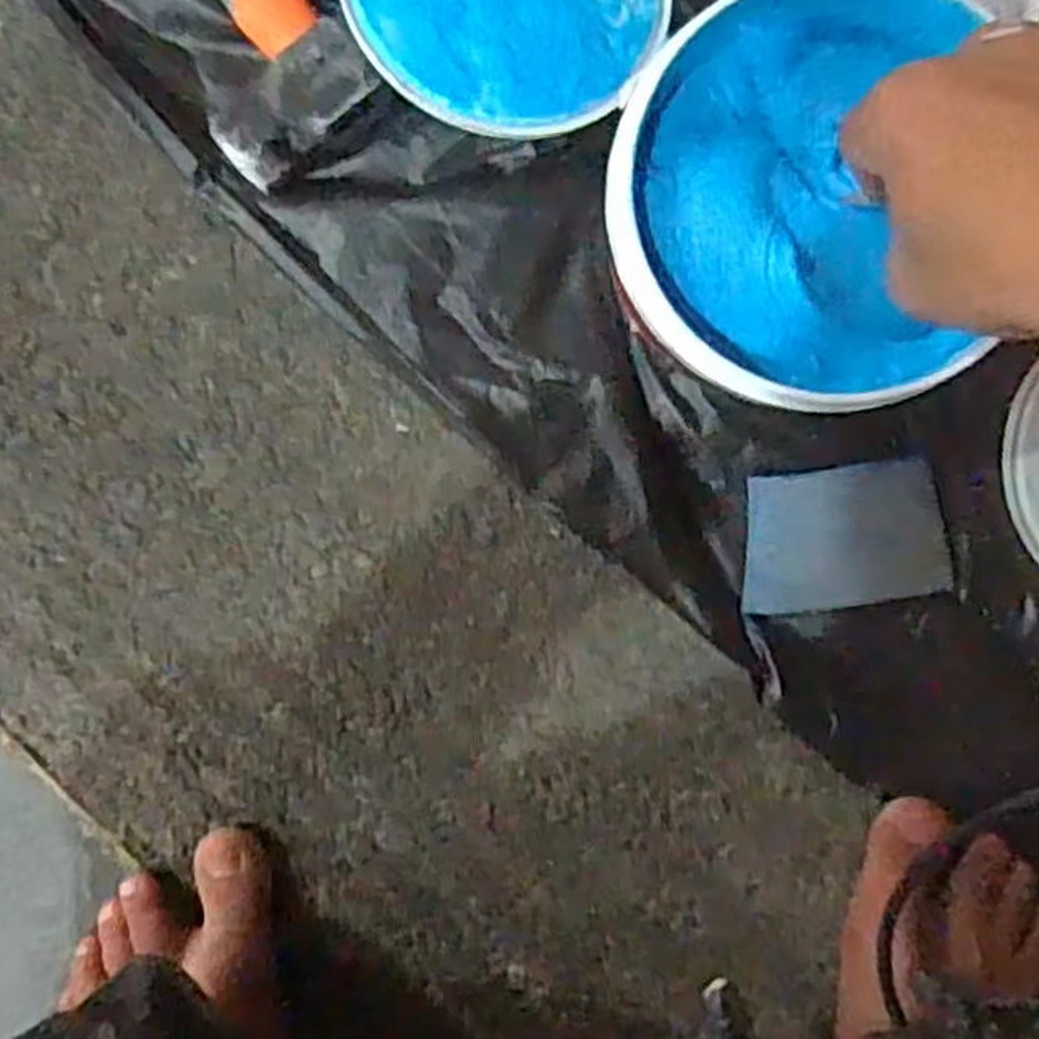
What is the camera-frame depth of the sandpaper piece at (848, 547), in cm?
46.0
